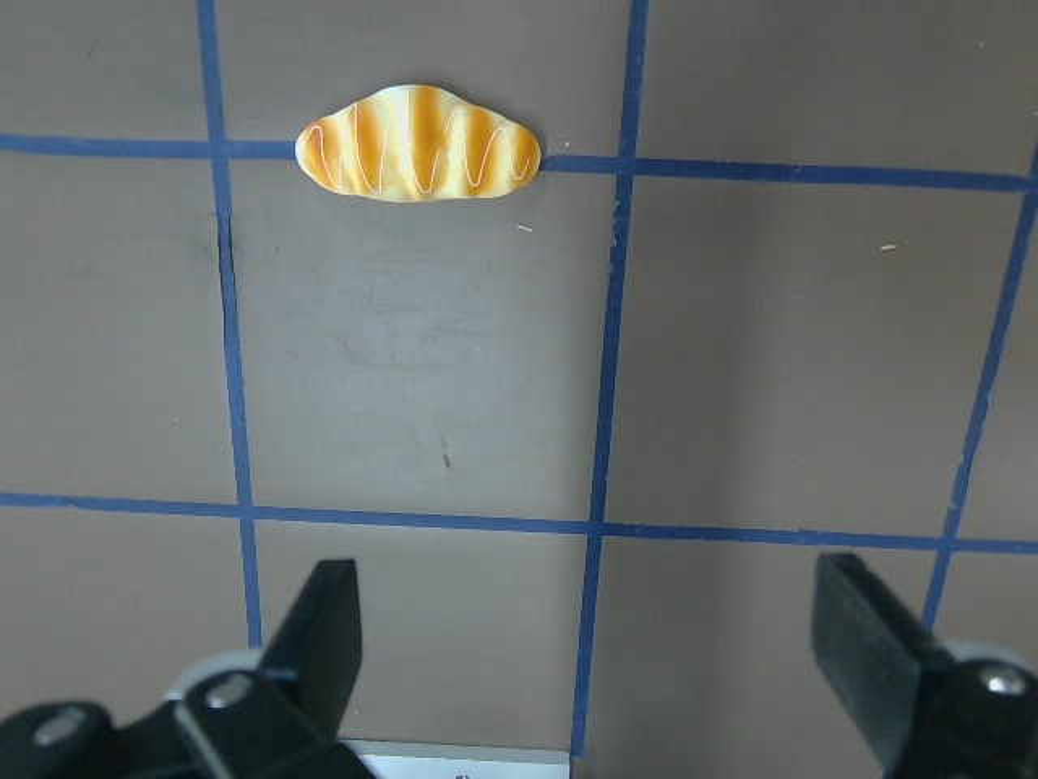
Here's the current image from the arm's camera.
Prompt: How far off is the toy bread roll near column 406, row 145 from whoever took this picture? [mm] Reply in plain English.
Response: Estimated at 404 mm.

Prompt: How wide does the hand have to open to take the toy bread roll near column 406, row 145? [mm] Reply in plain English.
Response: Best guess: 60 mm.

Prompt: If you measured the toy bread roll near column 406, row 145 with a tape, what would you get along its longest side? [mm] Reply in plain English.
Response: Around 132 mm, longest side.

